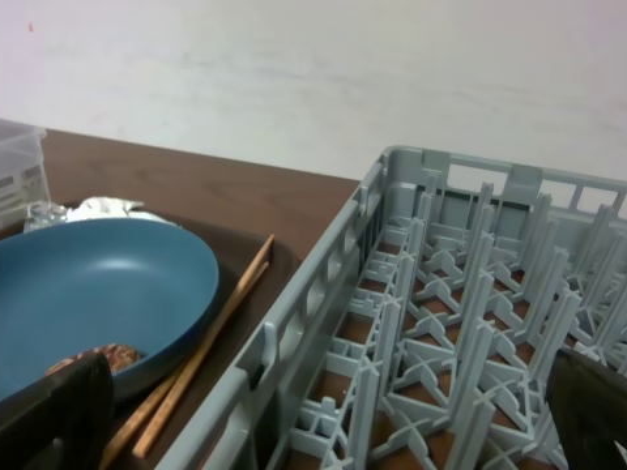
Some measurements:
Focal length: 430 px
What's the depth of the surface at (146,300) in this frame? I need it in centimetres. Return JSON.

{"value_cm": 36.8}

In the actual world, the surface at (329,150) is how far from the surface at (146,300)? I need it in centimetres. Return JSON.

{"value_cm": 35.5}

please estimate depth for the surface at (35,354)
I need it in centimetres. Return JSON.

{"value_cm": 31.6}

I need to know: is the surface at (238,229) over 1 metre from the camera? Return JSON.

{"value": false}

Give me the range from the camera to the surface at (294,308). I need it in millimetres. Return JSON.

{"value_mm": 234}

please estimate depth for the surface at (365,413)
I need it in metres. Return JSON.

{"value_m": 0.213}

